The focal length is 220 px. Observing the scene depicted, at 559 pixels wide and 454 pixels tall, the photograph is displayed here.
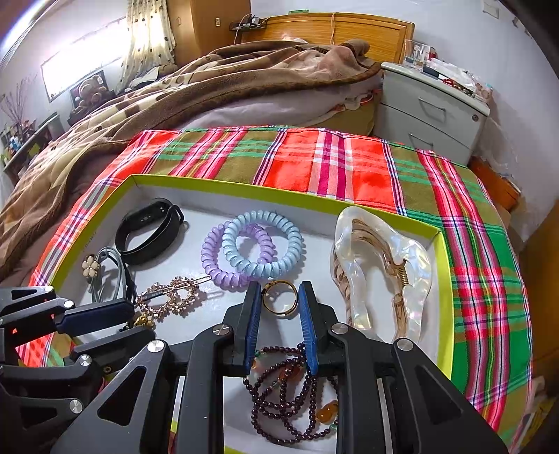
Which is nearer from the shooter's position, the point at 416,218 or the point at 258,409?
the point at 258,409

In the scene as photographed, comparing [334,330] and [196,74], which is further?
[196,74]

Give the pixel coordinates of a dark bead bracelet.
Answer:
(290, 391)

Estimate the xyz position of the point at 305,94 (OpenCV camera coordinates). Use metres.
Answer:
(0.071, -0.360, 0.467)

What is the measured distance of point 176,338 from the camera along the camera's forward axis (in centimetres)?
11.2

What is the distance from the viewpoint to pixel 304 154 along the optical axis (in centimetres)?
21.5

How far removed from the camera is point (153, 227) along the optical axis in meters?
0.169

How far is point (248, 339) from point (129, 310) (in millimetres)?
93

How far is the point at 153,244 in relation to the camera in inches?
5.58

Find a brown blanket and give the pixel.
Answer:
(175, 91)

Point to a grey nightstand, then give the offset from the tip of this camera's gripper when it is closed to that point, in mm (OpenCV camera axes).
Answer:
(433, 112), offset (502, -432, 344)

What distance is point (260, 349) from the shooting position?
10.9cm

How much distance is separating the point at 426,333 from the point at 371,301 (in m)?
0.044

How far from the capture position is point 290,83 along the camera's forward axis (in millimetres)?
436

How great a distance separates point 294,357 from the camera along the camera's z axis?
0.336 feet

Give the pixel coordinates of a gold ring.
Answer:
(280,302)

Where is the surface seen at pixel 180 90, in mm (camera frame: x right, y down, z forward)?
(-233, -343, 388)

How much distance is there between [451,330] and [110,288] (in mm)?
233

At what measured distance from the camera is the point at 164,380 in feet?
0.172

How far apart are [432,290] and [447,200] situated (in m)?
0.122

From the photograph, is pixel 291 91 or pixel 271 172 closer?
pixel 271 172
